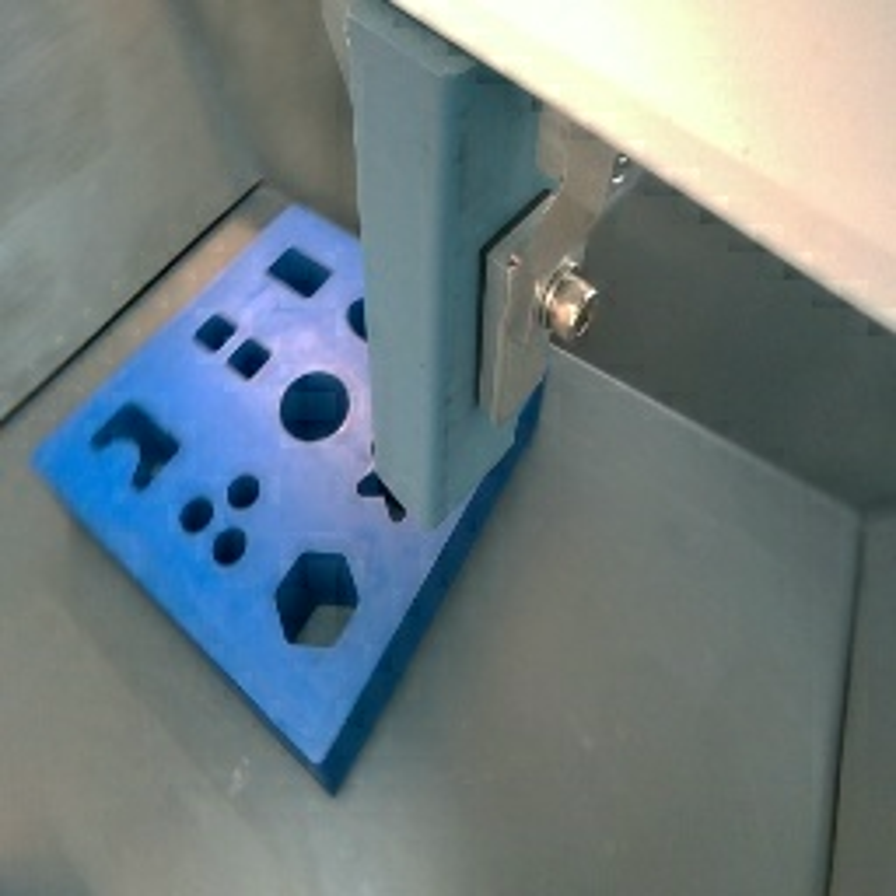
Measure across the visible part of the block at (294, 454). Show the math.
True size: about 23.2 cm
Endpoints: (168, 322), (439, 605)
Size in pixels = sqrt((439 - 168)^2 + (605 - 322)^2) = 392 px
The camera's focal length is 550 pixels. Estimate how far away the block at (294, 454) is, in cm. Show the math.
Depth = focal length * true size / size in pixels = 550 * 23.2 / 392 = 32.6 cm
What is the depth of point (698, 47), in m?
0.062
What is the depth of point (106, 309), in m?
0.434
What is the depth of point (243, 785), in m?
0.284
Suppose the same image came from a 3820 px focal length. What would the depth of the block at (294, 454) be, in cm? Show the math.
Depth = focal length * true size / size in pixels = 3820 * 23.2 / 392 = 226.1 cm
